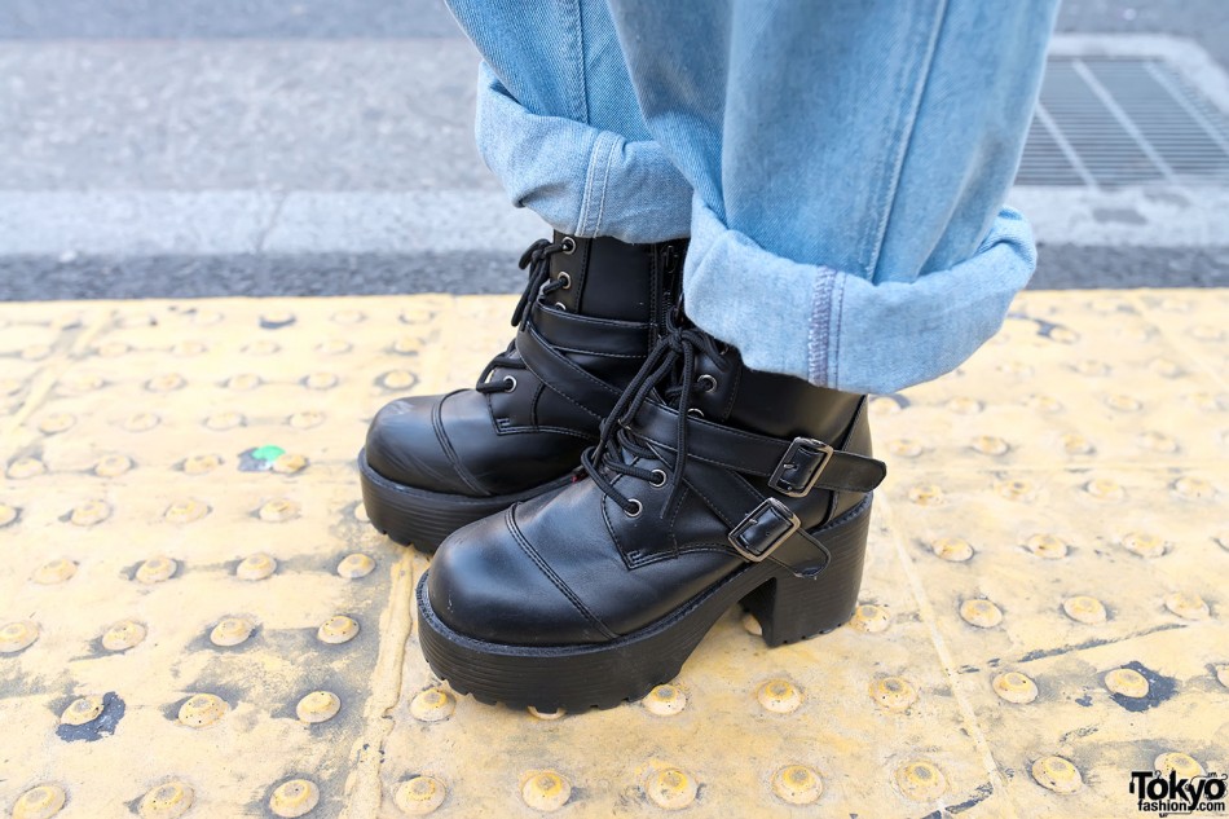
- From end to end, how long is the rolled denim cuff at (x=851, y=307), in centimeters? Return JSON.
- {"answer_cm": 15.1}
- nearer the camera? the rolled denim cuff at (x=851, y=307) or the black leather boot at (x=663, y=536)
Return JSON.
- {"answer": "rolled denim cuff"}
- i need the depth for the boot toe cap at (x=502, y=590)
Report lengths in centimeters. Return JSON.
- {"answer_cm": 81.2}
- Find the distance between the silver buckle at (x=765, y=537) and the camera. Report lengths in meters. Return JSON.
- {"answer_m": 0.816}
